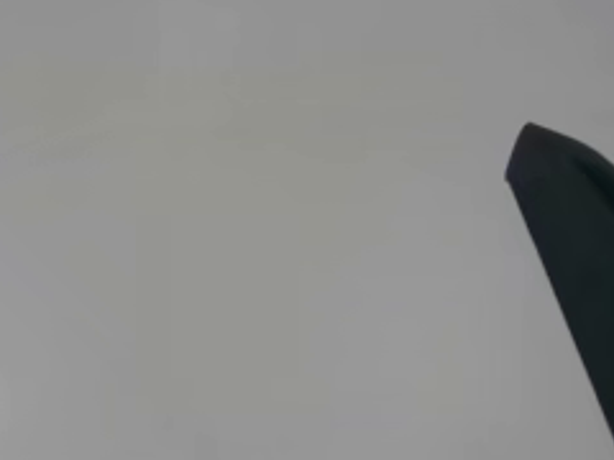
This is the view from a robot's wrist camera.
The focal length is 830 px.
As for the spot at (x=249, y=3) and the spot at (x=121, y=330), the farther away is the spot at (x=249, y=3).
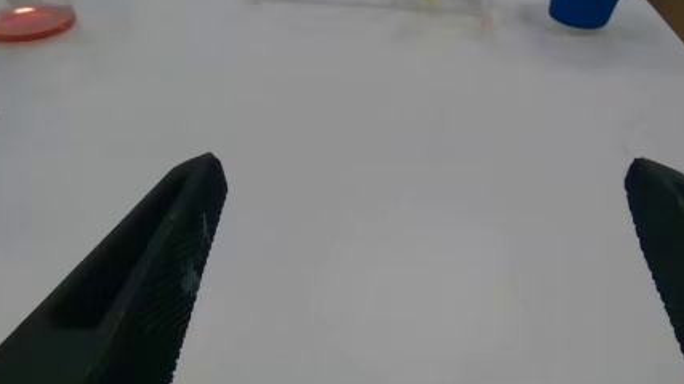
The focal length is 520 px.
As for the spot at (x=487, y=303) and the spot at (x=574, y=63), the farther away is the spot at (x=574, y=63).
